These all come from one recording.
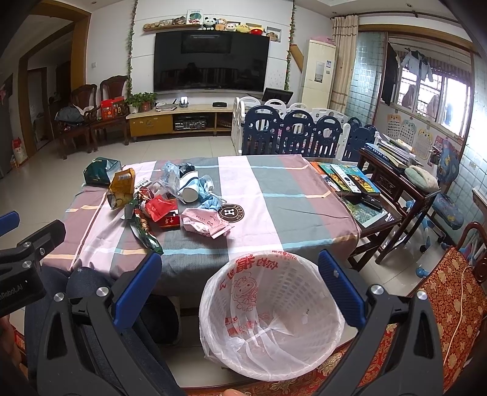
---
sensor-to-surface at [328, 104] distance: 244 centimetres
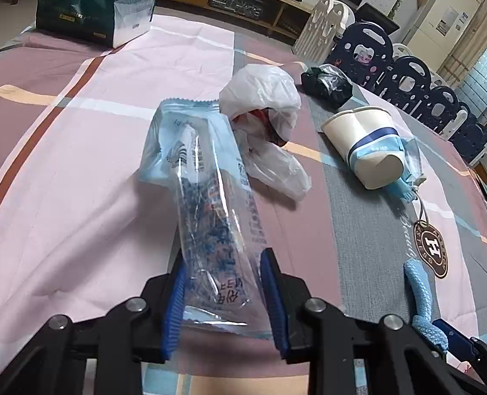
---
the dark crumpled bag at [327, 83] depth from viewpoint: 33 centimetres
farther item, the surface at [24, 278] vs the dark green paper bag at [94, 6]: The dark green paper bag at [94, 6]
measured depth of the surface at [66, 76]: 20 centimetres
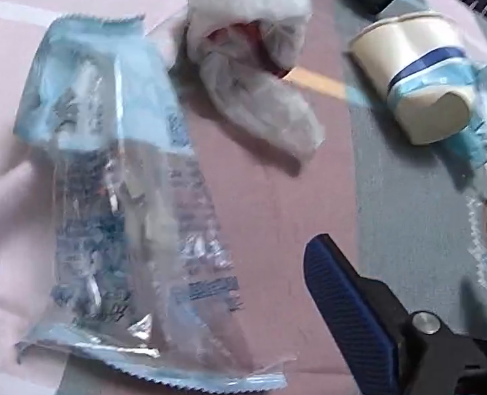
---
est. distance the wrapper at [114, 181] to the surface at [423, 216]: 19 centimetres
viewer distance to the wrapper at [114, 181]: 12 centimetres
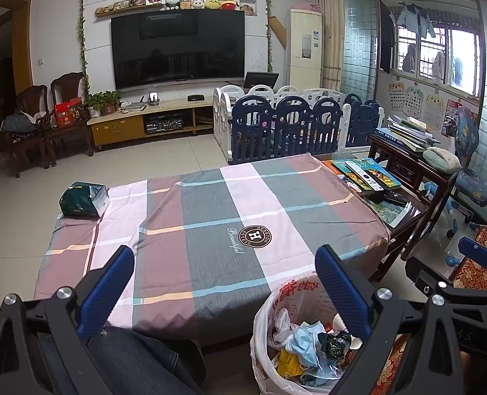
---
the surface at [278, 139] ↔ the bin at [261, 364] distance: 181 centimetres
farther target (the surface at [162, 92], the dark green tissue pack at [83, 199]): The surface at [162, 92]
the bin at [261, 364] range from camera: 28 centimetres
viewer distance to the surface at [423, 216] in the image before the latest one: 24 centimetres
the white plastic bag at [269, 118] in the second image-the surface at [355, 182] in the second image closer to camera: The white plastic bag at [269, 118] in the second image
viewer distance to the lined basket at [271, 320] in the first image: 46 centimetres
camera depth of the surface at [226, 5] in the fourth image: 199 centimetres
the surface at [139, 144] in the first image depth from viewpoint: 218 centimetres
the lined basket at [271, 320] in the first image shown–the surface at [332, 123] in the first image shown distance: 194 centimetres
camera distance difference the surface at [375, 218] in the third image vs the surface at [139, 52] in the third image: 8 centimetres
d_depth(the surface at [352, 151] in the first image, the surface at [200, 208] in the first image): 153 centimetres
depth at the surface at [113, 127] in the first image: 226 centimetres
